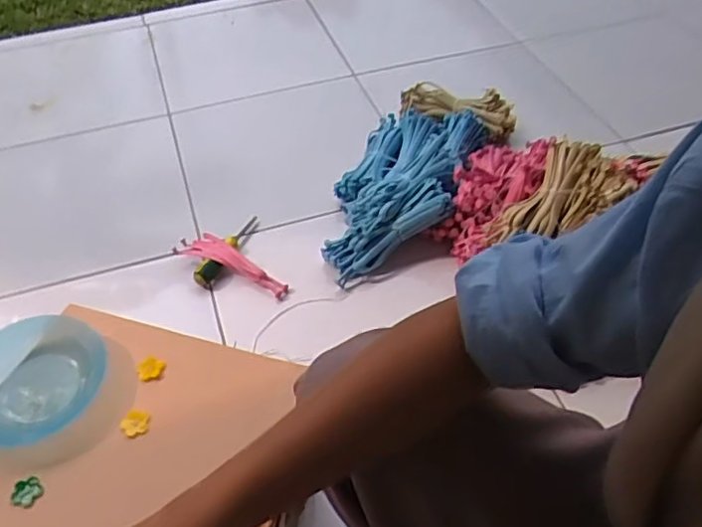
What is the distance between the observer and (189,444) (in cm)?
53.5

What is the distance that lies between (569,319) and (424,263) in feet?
2.072

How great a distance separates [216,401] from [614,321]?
1.180 feet

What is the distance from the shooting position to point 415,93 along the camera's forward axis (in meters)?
1.135

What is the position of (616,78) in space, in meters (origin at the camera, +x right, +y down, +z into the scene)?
(0.550, -0.383, 1.307)

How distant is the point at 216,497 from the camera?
0.293 m

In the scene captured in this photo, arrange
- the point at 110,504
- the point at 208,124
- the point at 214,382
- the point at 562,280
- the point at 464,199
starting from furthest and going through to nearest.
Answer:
1. the point at 208,124
2. the point at 464,199
3. the point at 214,382
4. the point at 110,504
5. the point at 562,280

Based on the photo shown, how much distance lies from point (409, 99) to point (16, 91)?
855 mm

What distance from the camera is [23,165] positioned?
1.251m

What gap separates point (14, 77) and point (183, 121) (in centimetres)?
42.5

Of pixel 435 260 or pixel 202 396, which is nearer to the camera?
pixel 202 396

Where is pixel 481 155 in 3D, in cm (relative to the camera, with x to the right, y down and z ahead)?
(21.3, -17.6, 103.0)

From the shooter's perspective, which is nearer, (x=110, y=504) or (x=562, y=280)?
(x=562, y=280)

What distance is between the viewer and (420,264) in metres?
0.947

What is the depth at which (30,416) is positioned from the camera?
1.760ft

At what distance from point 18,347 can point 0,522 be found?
0.153 m

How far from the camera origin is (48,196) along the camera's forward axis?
1357 millimetres

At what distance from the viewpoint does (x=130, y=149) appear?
4.237 ft

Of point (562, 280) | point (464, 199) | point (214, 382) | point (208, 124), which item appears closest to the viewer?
point (562, 280)

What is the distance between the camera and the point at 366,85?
131.6 cm

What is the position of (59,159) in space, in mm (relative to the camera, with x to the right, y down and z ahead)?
(-585, -208, 1267)

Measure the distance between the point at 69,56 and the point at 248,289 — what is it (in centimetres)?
80.7
